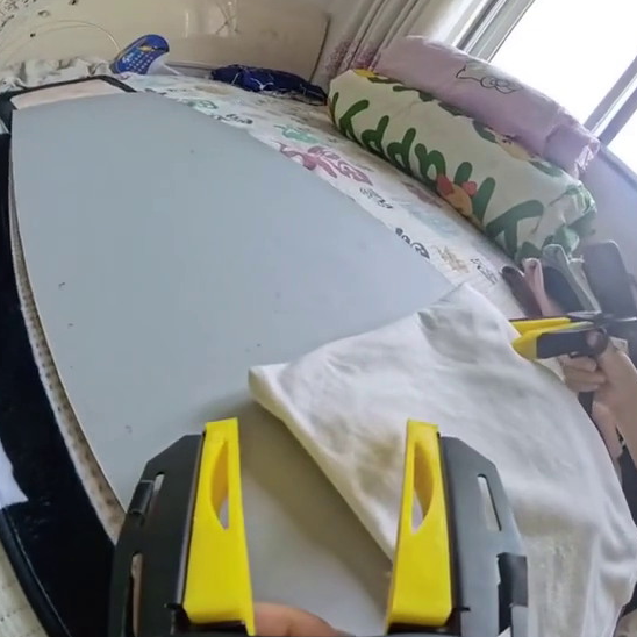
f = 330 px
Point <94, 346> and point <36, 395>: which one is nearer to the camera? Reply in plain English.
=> Pretty sure it's point <36, 395>.
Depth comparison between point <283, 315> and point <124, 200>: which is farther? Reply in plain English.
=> That would be point <124, 200>.
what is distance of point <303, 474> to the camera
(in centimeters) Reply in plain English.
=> Maybe 19.7 centimeters.
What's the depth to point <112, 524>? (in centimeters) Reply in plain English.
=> That's 13.6 centimeters.
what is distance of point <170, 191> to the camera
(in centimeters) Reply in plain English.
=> Around 42.6 centimeters.
